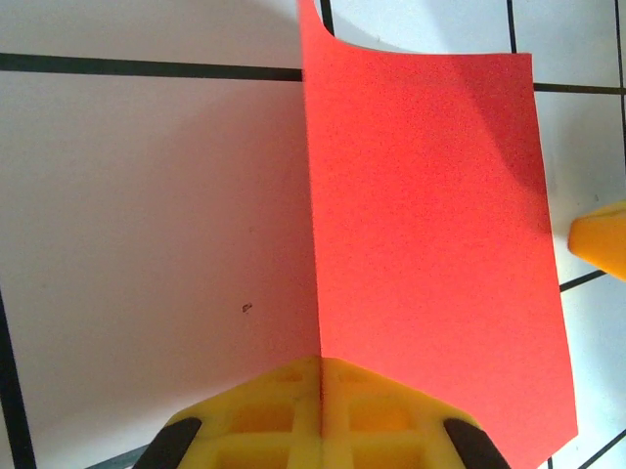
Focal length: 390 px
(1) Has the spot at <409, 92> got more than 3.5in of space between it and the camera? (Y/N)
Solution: Y
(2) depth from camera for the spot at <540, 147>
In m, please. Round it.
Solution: It's roughly 0.18m from the lens.
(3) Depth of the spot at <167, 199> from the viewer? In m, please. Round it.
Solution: Maybe 0.10m.
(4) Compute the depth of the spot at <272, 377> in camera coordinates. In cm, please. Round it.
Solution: Roughly 8cm.
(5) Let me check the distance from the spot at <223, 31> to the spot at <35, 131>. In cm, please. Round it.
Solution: Best guess: 6cm.
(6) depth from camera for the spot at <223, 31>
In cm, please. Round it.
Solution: Its depth is about 11cm.
